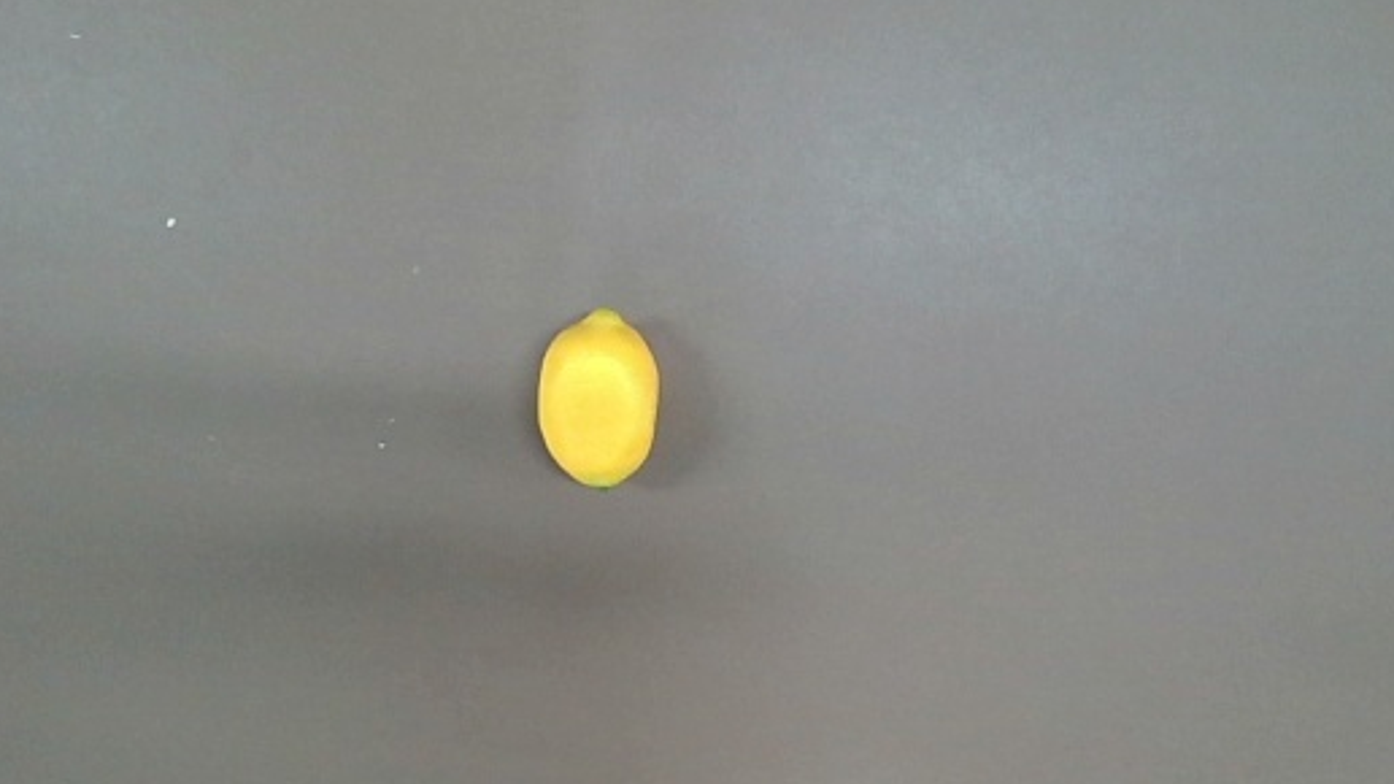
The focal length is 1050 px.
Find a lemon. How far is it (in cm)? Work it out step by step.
Location: (595, 371)
Endpoints: (598, 309), (598, 485)
Apparent size = 485 - 309 = 176 px
Physical size: about 8.8 cm
Distance from the camera = focal length * physical size / apparent size = 1050 * 8.8 / 176 = 52.5 cm
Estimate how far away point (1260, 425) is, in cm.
57.2
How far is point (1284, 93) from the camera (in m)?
0.539
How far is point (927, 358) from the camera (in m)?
0.565
